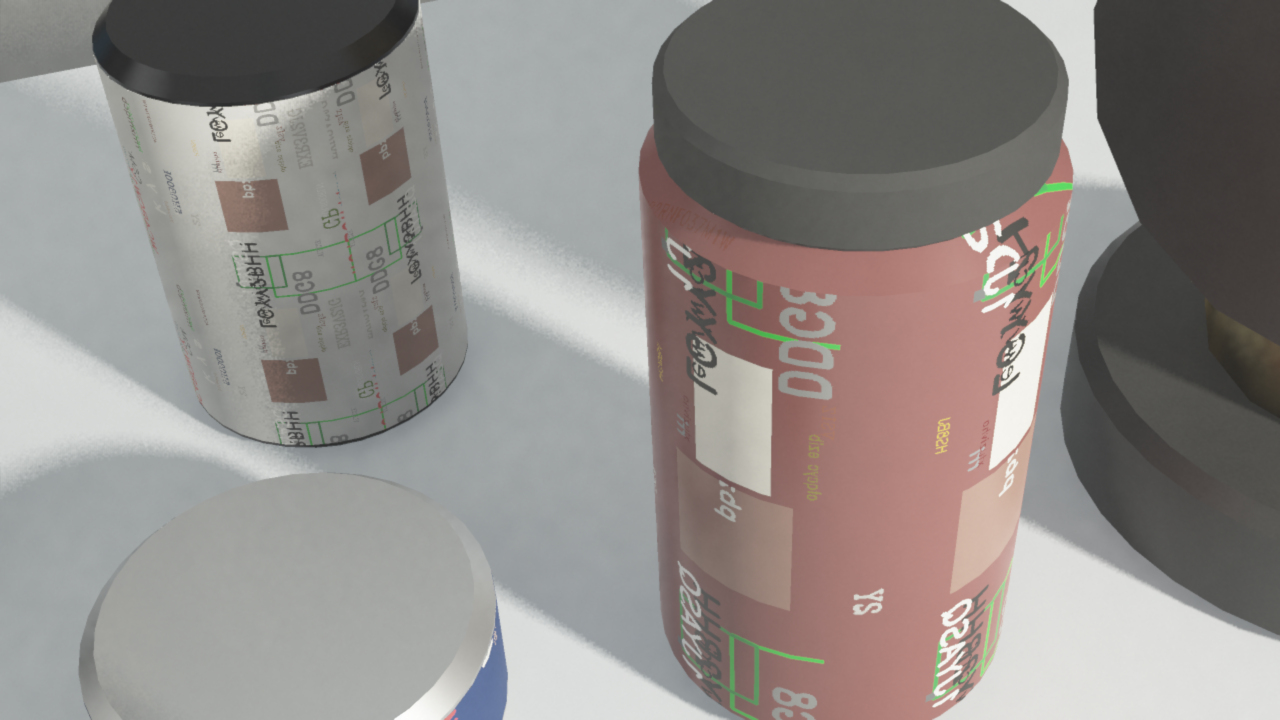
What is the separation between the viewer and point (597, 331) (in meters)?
0.451

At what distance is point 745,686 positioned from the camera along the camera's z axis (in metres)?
0.338

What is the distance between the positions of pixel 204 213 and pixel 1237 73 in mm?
220

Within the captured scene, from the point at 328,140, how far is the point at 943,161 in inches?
6.20

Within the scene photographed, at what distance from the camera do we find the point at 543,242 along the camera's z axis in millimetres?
482

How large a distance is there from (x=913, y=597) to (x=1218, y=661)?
0.294ft

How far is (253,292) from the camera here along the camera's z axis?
38.2 centimetres

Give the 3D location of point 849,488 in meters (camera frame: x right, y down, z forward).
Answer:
(0.037, 0.023, 0.291)

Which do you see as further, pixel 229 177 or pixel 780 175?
pixel 229 177

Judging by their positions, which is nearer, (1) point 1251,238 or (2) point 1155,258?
(1) point 1251,238

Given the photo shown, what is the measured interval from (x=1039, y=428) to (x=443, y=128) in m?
0.220

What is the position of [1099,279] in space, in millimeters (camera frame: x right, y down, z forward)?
(113, -20, 404)

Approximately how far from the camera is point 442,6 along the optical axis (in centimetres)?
59.0

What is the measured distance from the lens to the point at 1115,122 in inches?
13.39

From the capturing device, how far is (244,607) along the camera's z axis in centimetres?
33.6

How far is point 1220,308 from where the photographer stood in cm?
34.0

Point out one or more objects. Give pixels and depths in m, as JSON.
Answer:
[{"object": "jar", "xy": [847, 341], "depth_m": 0.268}]

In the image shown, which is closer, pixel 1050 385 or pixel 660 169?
pixel 660 169
